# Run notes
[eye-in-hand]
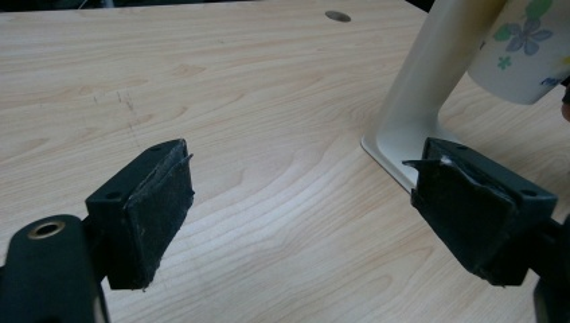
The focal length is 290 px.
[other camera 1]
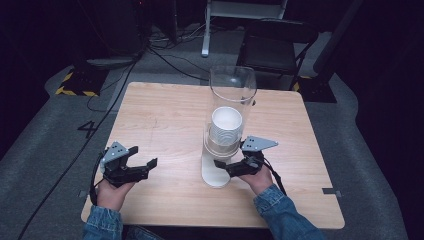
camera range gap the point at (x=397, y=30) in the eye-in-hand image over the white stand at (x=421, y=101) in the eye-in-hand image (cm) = 26.5
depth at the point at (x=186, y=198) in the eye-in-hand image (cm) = 10.2
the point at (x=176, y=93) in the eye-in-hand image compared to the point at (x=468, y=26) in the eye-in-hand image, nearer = point at (x=468, y=26) in the eye-in-hand image
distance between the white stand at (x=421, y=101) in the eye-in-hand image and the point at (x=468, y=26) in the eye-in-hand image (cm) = 7.2
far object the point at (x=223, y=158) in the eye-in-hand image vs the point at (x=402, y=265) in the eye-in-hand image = point at (x=223, y=158) in the eye-in-hand image
